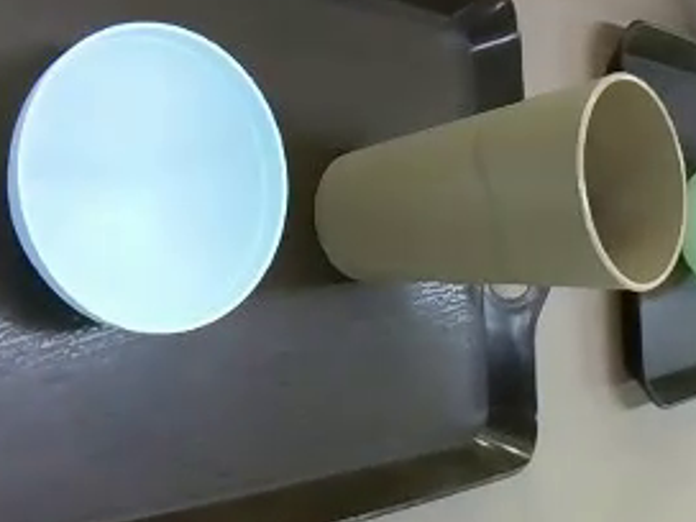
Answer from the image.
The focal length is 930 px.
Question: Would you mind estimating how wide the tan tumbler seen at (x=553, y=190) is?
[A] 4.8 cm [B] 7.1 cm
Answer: [B]

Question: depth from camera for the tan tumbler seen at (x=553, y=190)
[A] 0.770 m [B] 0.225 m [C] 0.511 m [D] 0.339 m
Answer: [D]

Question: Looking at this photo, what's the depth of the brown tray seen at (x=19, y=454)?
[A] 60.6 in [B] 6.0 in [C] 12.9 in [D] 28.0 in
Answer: [C]

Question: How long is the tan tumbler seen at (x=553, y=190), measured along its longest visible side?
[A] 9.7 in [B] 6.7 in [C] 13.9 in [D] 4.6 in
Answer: [B]

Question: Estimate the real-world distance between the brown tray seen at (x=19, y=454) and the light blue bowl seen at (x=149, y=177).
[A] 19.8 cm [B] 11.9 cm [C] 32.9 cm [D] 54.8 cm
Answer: [B]

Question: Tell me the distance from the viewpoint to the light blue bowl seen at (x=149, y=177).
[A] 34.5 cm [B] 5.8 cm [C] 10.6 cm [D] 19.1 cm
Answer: [A]

